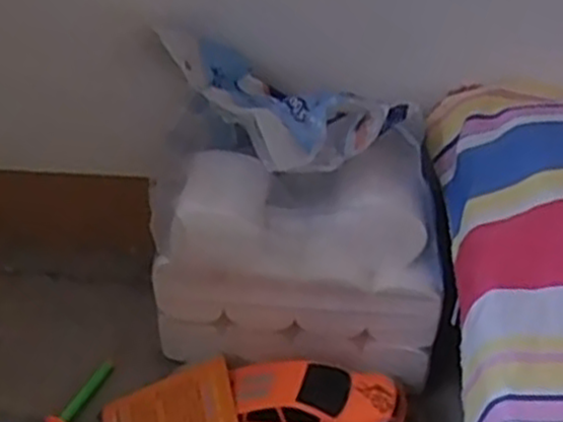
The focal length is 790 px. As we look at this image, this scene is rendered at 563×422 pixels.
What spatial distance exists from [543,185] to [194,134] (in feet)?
1.495

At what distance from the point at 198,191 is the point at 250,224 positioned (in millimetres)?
73

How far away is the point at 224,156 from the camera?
1.012 m

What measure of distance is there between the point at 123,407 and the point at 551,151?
62.4 centimetres

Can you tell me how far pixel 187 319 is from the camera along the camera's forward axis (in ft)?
3.420

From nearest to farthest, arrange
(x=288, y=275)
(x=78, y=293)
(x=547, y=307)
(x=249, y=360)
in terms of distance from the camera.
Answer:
(x=547, y=307), (x=288, y=275), (x=249, y=360), (x=78, y=293)

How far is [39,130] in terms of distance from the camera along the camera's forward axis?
122.2 centimetres

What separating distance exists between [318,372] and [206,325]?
0.161m

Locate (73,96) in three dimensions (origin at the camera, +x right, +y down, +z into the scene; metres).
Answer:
(-0.310, -0.170, 1.187)

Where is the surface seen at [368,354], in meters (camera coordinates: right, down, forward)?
(0.115, 0.189, 1.044)

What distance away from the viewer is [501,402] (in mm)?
682

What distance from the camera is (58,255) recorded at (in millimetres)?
1313

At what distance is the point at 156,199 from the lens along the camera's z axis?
945 mm

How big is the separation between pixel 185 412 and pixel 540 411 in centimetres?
48.8

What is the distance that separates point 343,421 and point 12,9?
720 mm

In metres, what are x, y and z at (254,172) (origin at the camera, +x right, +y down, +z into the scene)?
(-0.035, -0.048, 1.011)

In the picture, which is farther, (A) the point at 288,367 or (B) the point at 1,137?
(B) the point at 1,137

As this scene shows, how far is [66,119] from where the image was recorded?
3.956 ft

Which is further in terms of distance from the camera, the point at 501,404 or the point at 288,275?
the point at 288,275

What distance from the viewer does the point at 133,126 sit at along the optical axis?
1191 millimetres

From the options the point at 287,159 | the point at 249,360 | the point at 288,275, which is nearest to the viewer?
the point at 287,159

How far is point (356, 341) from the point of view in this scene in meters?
1.035

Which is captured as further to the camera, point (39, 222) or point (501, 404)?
point (39, 222)
